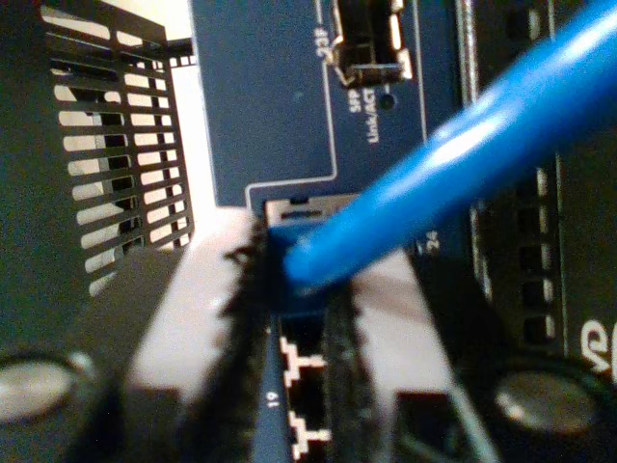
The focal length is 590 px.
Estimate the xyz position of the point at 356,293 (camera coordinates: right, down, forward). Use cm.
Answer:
(0.5, 0.9, 7.8)

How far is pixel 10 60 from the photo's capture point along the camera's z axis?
0.303 metres

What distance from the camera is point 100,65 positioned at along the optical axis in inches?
15.96

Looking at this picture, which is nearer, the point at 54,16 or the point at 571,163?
the point at 571,163

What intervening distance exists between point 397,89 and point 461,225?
26 millimetres

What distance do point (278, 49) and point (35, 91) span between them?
26.9 cm

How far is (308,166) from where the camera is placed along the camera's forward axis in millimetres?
105

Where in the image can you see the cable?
[453,145]

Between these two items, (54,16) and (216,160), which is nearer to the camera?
(216,160)

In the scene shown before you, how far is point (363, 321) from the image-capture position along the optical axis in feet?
0.237

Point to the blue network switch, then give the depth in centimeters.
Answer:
(261, 107), 10.3 centimeters

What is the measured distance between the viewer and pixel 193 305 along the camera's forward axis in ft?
0.245

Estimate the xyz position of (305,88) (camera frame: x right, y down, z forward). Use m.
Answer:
(-0.002, -0.025, 0.102)

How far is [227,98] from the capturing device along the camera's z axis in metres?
0.103

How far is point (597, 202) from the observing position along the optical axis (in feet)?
0.300

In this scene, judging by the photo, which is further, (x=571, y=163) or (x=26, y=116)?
(x=26, y=116)

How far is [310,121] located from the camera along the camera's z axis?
103 millimetres

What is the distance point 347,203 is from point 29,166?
0.260 metres

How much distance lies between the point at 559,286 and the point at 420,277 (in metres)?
0.028
